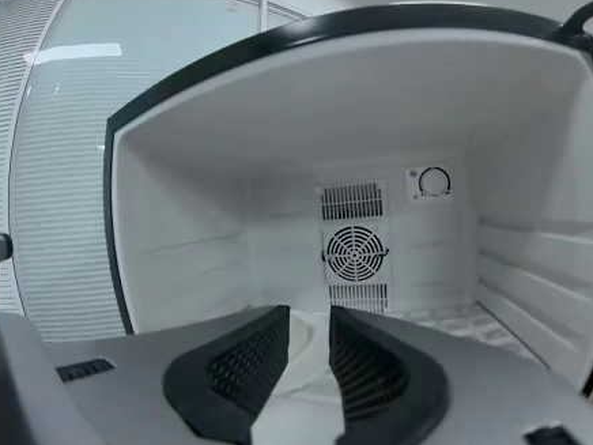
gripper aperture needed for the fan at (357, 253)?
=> roughly 0.084 m
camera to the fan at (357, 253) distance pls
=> roughly 0.285 m
